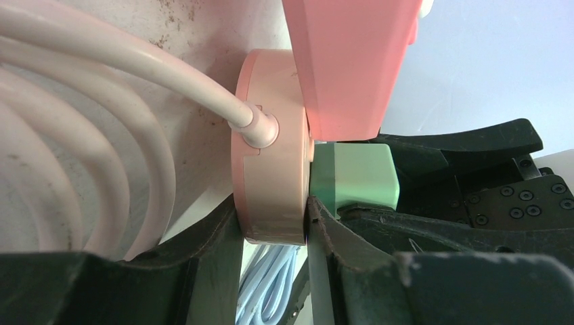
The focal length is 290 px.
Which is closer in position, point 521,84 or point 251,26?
point 251,26

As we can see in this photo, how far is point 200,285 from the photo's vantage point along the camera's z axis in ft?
0.22

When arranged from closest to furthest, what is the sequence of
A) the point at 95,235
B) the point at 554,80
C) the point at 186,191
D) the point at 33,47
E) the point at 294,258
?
the point at 33,47 < the point at 95,235 < the point at 186,191 < the point at 294,258 < the point at 554,80

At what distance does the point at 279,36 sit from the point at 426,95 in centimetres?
56.4

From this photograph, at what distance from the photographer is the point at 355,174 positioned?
0.15 meters

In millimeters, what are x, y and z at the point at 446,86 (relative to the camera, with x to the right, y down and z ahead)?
(339, -168, 612)

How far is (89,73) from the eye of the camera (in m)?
0.08

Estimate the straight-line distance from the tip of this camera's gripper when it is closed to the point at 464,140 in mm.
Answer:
129

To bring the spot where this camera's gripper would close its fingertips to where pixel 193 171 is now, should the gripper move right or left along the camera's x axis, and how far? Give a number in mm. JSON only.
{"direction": "left", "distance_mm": 39}

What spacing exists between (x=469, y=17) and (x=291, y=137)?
0.60 metres

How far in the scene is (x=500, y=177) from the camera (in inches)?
7.57

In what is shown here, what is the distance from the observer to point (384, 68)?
0.285ft

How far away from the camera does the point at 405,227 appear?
0.14m

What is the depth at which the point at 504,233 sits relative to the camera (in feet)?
0.48

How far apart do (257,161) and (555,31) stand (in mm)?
644

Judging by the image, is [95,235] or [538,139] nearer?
[95,235]

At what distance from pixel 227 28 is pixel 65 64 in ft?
0.26

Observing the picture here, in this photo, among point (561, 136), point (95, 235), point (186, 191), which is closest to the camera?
point (95, 235)

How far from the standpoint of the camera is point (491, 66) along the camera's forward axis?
0.56 metres

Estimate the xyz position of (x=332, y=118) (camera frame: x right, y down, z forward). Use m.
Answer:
(0.019, -0.019, 0.119)

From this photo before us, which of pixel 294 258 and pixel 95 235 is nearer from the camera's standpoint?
pixel 95 235

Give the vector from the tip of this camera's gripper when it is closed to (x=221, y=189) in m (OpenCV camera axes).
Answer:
(-0.032, -0.003, 0.020)

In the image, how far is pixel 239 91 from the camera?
4.43 inches

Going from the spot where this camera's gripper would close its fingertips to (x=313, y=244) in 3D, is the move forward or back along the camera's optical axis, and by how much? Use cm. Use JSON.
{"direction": "back", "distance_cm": 4.2}

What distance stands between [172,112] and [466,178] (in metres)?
0.19

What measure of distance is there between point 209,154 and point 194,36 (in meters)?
0.06

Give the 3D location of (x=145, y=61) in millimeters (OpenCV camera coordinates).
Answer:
(-31, -23, 64)
